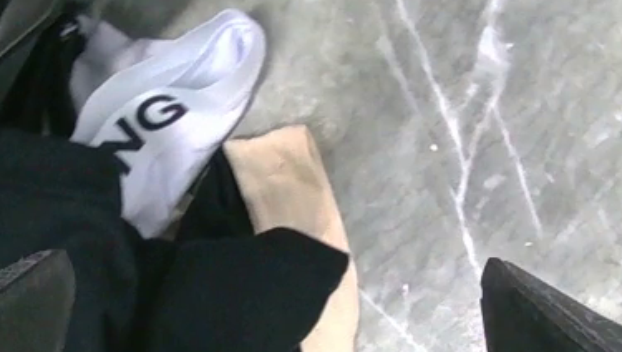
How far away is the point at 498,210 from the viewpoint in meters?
0.307

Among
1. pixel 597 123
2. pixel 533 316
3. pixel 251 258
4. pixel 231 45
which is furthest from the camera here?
pixel 597 123

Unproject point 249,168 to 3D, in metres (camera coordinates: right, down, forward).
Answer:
(-0.026, -0.003, 0.299)

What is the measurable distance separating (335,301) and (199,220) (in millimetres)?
67

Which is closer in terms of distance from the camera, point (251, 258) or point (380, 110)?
point (251, 258)

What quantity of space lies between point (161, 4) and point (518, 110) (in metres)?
0.158

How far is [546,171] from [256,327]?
0.145 metres

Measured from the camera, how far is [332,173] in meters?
0.310

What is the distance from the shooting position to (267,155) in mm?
297

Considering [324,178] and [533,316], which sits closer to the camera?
[533,316]

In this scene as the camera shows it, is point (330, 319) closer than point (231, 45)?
No

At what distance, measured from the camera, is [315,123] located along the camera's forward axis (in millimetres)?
309

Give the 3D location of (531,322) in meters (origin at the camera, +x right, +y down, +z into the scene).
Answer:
(0.036, 0.024, 0.116)

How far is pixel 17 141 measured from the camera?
230 millimetres

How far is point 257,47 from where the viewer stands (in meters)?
0.282

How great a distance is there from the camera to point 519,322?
12.2 cm

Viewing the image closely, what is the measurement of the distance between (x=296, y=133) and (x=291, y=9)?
0.055m

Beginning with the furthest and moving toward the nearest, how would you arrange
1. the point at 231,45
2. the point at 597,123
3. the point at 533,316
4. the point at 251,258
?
the point at 597,123 > the point at 231,45 > the point at 251,258 > the point at 533,316

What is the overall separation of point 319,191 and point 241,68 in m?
0.064

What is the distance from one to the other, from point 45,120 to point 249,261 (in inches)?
4.60

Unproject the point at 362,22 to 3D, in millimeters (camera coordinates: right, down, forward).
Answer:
(21, -64, 303)

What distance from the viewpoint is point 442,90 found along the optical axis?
0.304 metres

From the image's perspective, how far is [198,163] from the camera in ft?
0.985
